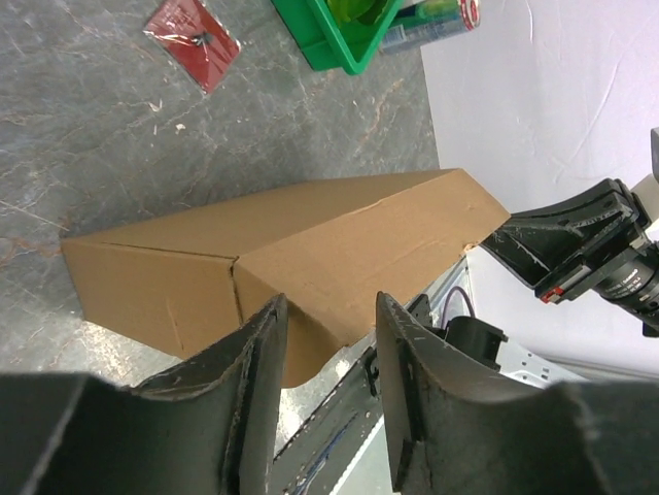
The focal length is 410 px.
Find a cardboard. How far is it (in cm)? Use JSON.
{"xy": [172, 283], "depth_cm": 19.6}
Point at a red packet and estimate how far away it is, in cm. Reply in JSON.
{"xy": [193, 36], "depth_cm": 34.3}
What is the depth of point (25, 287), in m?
0.26
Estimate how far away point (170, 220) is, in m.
0.29
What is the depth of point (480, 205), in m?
0.32
